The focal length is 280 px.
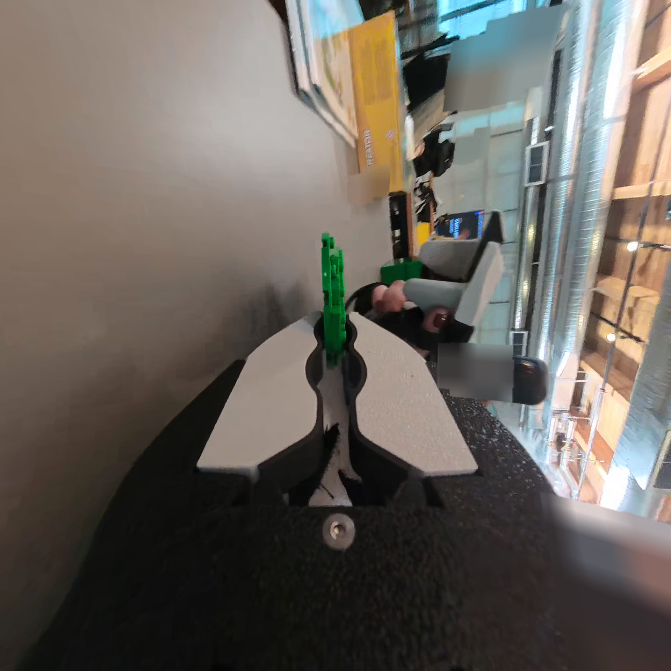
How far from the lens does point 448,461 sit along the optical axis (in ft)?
0.213

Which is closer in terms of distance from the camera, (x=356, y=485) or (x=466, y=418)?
(x=466, y=418)

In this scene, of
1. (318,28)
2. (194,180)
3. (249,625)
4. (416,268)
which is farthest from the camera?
(416,268)

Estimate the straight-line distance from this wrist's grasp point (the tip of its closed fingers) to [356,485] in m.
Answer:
0.215

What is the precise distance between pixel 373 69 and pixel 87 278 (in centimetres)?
44.2

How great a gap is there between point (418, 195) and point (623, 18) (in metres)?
3.607

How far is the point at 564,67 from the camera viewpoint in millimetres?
3966

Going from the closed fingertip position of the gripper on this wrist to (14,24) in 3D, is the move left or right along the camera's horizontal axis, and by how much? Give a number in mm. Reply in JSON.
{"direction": "left", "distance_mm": 73}

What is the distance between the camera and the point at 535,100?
16.015ft

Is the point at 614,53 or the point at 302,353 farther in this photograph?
the point at 614,53

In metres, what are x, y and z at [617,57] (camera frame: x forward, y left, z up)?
(3.145, -3.148, 3.109)

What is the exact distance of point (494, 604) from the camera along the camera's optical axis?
4.2 cm

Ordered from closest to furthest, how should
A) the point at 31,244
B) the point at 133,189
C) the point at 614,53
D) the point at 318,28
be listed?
the point at 31,244 → the point at 133,189 → the point at 318,28 → the point at 614,53

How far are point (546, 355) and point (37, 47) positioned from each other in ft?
19.620

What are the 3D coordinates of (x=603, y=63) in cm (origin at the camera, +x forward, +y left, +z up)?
(328.3, -312.4, 316.8)

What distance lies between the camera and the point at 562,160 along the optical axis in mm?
4176

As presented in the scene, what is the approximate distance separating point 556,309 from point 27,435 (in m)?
6.157

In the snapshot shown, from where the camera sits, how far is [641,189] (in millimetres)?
3198

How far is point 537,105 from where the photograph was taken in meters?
4.886

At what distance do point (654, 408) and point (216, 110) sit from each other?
3.614 meters

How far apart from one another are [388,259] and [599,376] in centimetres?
509.8

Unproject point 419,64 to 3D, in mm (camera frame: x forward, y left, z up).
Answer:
(1599, -479, 1537)

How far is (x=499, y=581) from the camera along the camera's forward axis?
0.044m

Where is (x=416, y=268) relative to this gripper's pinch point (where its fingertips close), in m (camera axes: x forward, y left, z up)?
(0.406, -0.158, 0.122)

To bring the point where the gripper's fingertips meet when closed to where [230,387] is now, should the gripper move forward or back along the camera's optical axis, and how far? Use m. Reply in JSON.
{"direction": "back", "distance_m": 0.059}

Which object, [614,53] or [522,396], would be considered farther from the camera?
[614,53]

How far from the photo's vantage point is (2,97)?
6.2 centimetres
